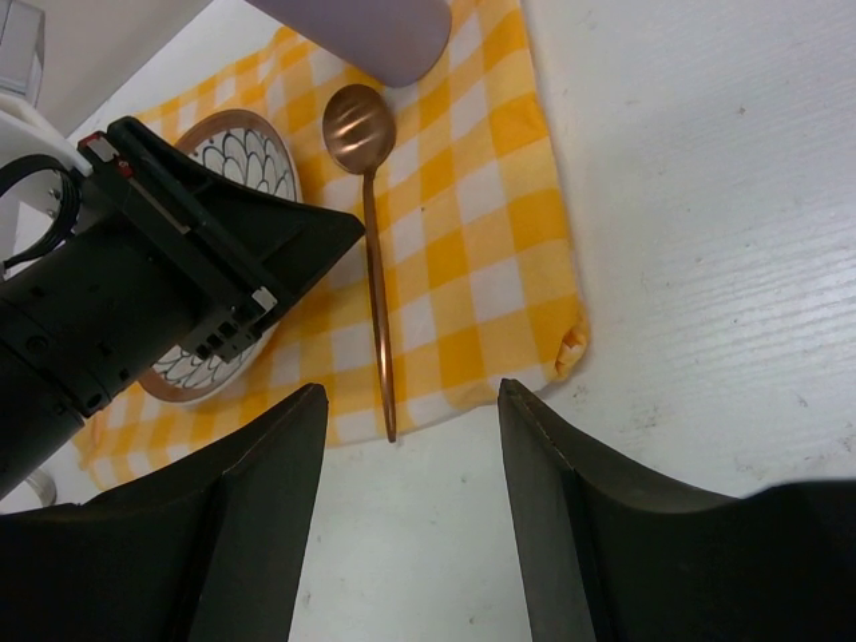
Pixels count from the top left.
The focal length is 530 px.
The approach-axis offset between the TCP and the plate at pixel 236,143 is 26.0 cm.
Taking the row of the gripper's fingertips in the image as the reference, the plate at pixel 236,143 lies above it.
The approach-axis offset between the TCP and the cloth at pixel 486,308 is 8.0 cm.
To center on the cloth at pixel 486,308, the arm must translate right.
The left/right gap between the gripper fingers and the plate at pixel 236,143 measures 13.3 cm to the left.
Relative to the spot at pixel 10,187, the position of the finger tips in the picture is lower.
